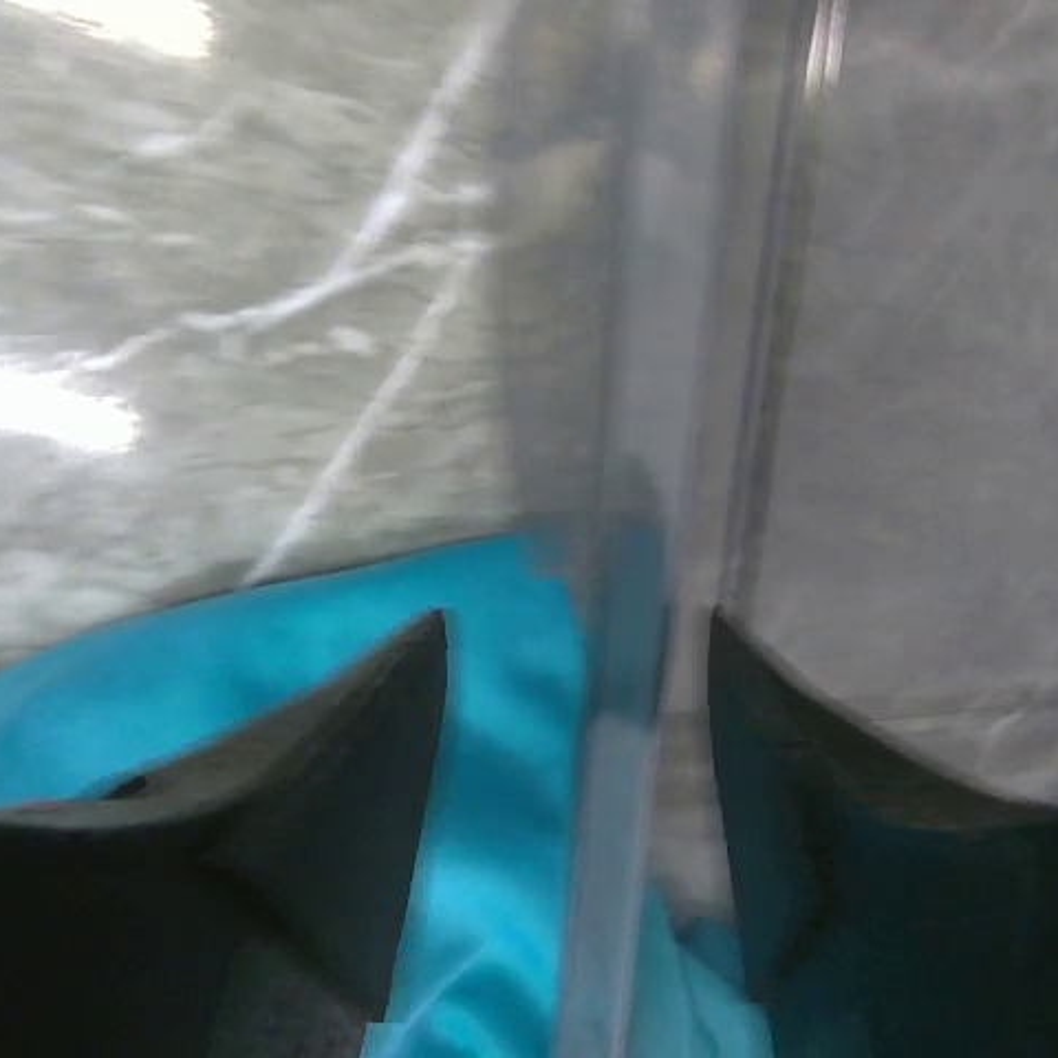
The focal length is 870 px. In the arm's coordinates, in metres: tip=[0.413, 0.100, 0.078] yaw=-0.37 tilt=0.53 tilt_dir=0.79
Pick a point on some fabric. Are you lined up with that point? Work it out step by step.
Fabric: at (124, 695)
Going straight down, the gripper lands at: (523, 498)
Offset right in the picture ~ -0.086 m
Offset up in the picture ~ -0.024 m
Picture right, in the arm's axes = (cos(yaw), sin(yaw)) = (cos(-0.37), sin(-0.37)) = (0.932, -0.362)
Picture up, in the arm's axes = (-sin(yaw), cos(yaw)) = (0.362, 0.932)
Move = offset right * picture right + offset up * picture up = -0.086 * (0.932, -0.362) + (-0.024) * (0.362, 0.932) = (-0.089, 0.009) m
Target = tip + move = (0.413, 0.100) + (-0.089, 0.009) = (0.324, 0.109) m
Length of the move = sqrt((-0.089)**2 + 0.009**2) = 0.089 m
Lined up (within 0.02 m)? 0.089 >= 0.02, so no
